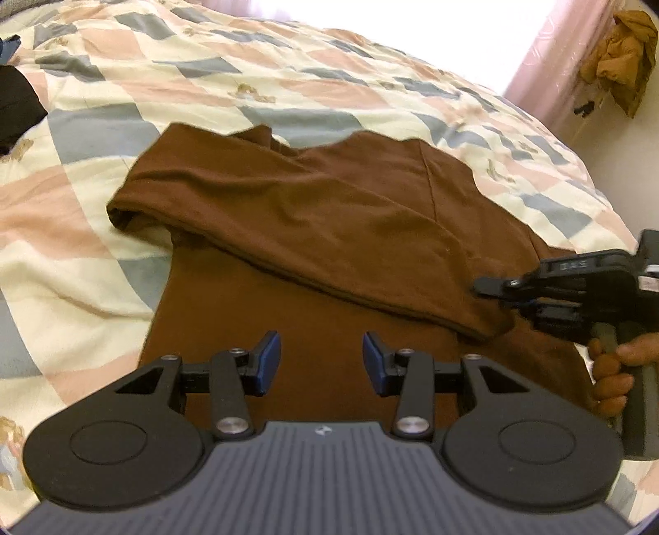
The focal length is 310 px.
When you look at this picture and think about how far things are from the camera, which would you say is nearer, the surface at (x=470, y=187) or the surface at (x=332, y=215)?
surface at (x=332, y=215)
How far back from the lens is the surface at (x=227, y=278) in centimeters? Roughly is fine. Leave out the unit.
20
What's the extra depth of the surface at (x=269, y=10) beyond the surface at (x=379, y=275) in centimeters? Roughly is fine. Leave out the unit.
89
Range to the surface at (x=146, y=245) in centimeters? Roughly is fine. Leave out the unit.
21
What's the z-distance of the surface at (x=269, y=317) from the camera in centimeters? Roughly is fine. Leave out the unit.
19
